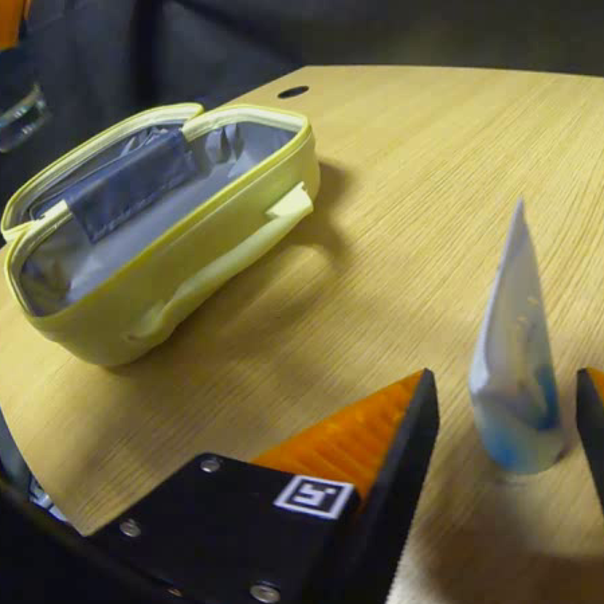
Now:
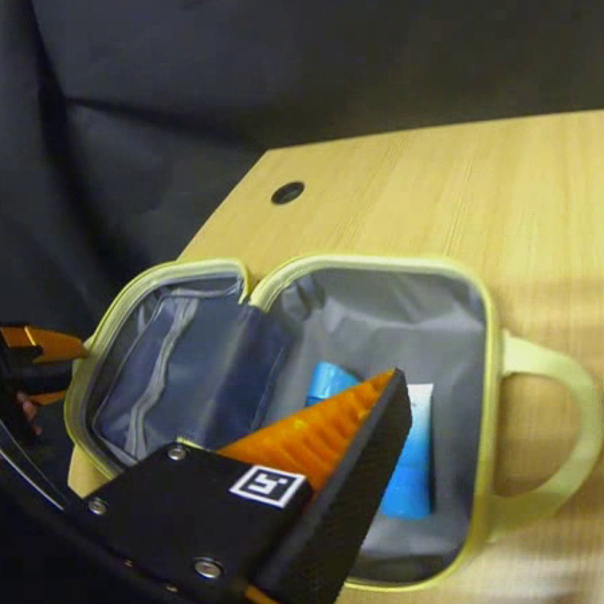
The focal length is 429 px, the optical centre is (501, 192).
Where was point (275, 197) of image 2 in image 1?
[281, 95]
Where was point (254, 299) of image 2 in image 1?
[182, 136]
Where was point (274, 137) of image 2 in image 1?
[313, 56]
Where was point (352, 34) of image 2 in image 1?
out of view
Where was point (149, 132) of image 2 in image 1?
[218, 34]
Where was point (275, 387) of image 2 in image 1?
[160, 203]
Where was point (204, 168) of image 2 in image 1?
[254, 71]
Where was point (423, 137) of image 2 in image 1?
[416, 72]
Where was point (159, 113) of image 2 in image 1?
[228, 19]
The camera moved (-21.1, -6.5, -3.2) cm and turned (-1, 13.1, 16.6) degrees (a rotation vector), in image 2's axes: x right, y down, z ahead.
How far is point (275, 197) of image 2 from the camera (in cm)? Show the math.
In image 1: (281, 95)
Lens distortion: too large to triangulate
Depth by eye ≈ 56.0 cm
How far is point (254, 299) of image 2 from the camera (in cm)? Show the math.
In image 1: (182, 136)
Lens distortion: too large to triangulate
Depth by eye ≈ 30.8 cm
